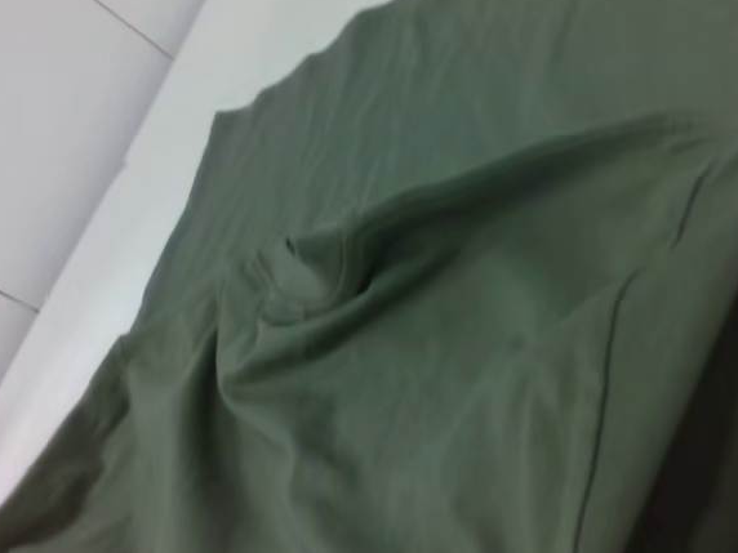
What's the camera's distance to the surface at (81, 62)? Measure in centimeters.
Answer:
104.1 centimeters
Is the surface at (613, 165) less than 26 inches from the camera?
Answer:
yes
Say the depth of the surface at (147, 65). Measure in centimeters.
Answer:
109.4 centimeters
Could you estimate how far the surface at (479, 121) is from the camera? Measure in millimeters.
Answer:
407 millimeters
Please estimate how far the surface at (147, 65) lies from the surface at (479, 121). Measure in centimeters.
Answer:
80.5 centimeters
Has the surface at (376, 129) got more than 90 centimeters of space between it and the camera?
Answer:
no
